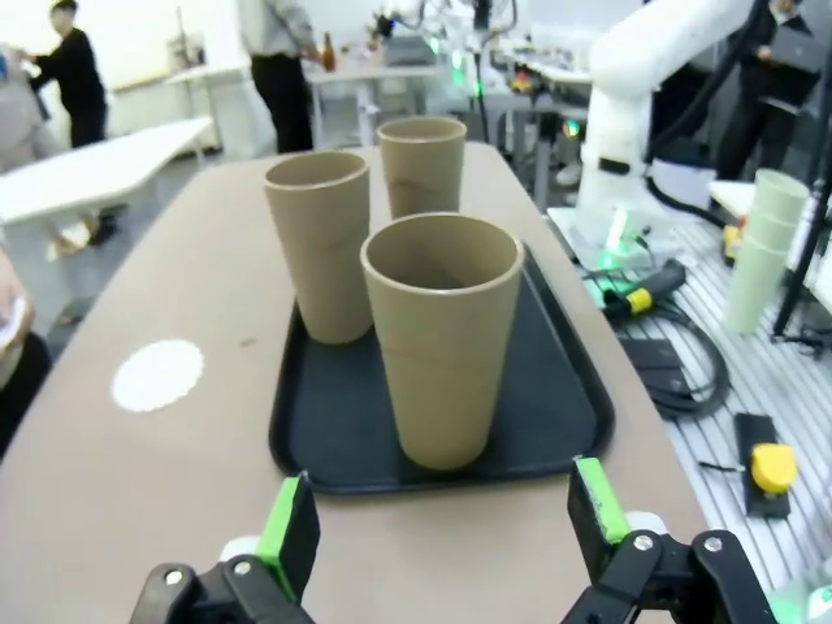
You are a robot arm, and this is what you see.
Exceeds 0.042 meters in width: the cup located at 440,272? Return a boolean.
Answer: true
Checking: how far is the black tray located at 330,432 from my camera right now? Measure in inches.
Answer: 13.9
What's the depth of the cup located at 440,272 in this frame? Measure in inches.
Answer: 11.7
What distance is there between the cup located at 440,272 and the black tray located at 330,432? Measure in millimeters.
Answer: 152
